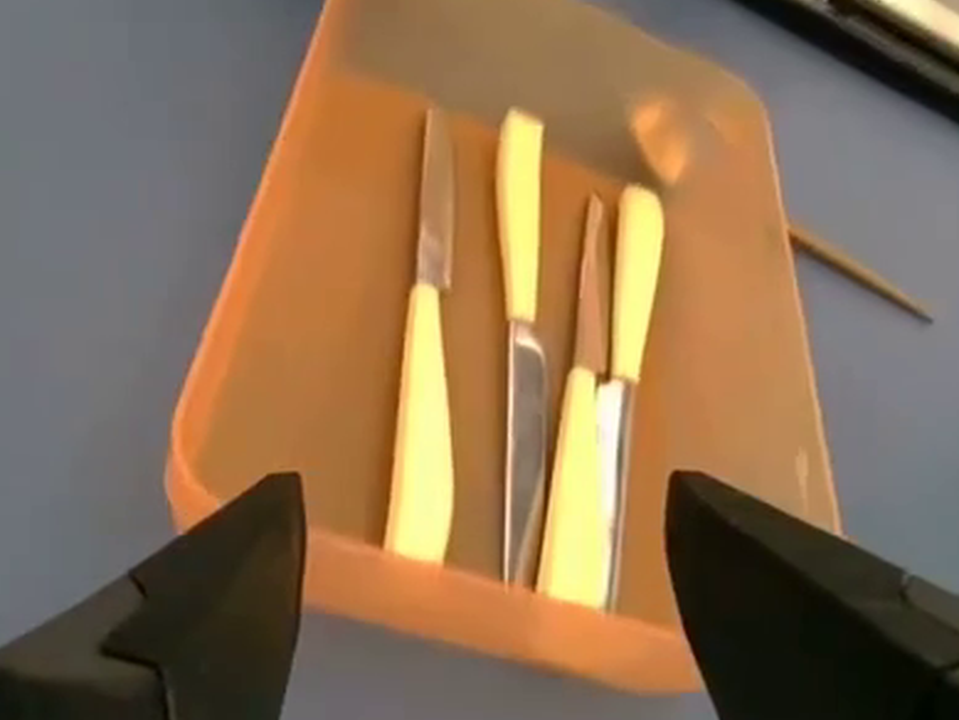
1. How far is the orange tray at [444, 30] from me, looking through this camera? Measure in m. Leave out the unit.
0.333
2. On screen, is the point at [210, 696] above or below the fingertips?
below
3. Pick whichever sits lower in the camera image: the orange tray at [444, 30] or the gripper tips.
the gripper tips
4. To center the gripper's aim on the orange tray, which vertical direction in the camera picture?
up
